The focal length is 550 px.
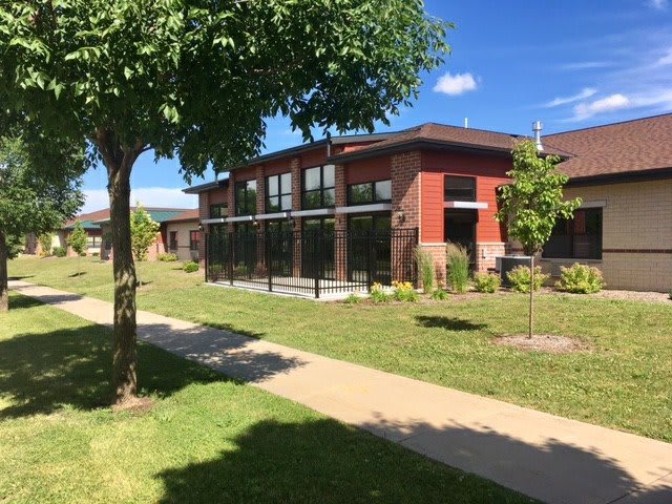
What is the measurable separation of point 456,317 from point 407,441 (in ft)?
20.6

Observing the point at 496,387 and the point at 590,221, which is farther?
the point at 590,221

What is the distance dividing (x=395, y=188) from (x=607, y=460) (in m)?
12.7

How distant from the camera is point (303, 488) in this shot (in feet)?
12.6

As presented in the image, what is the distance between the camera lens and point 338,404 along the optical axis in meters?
5.79

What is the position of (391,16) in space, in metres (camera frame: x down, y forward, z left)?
(-2.22, 5.19, -0.52)

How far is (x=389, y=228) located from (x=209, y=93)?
1253cm

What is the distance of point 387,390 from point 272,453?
83.5 inches

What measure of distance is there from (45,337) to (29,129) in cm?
528

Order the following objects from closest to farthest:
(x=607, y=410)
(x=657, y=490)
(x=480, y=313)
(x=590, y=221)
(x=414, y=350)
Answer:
(x=657, y=490) → (x=607, y=410) → (x=414, y=350) → (x=480, y=313) → (x=590, y=221)

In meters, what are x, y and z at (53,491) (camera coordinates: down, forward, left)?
(1.70, 3.90, 2.00)

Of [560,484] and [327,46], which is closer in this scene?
[560,484]

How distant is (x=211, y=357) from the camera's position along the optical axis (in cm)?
828

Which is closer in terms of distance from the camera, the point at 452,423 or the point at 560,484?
the point at 560,484

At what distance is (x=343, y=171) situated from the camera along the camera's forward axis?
1870 cm

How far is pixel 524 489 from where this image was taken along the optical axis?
3732mm

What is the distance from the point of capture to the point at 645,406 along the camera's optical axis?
5.36 meters

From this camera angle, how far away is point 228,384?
6.60 m

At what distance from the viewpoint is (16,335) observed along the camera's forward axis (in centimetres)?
1067

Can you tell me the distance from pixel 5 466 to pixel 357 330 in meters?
6.38

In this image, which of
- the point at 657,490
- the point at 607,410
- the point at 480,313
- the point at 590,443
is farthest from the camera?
the point at 480,313

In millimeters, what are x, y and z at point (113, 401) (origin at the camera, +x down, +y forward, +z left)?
(1609, 5926, 2389)

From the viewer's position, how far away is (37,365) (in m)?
7.87
